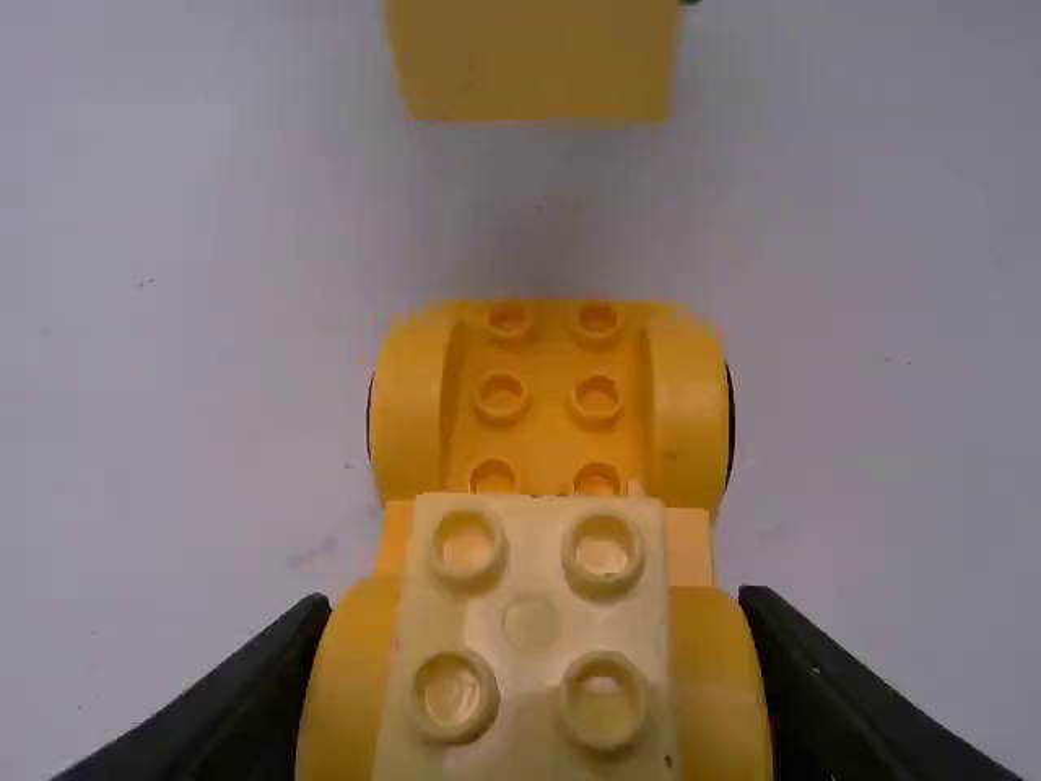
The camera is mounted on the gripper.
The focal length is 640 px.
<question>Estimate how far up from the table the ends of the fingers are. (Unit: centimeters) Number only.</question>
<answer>1.5</answer>
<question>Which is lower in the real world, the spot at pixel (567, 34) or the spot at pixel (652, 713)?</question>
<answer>spot at pixel (652, 713)</answer>
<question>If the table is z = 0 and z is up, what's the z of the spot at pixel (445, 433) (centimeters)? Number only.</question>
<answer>2.9</answer>
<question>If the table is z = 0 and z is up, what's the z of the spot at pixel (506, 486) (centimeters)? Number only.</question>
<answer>2.6</answer>
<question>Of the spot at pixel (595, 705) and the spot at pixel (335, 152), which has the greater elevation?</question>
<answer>spot at pixel (595, 705)</answer>
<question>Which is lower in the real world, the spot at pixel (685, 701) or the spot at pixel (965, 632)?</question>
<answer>spot at pixel (965, 632)</answer>
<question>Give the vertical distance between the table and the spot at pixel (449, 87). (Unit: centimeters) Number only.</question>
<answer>6.2</answer>
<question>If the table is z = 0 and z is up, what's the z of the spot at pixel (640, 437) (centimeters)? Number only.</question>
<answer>2.7</answer>
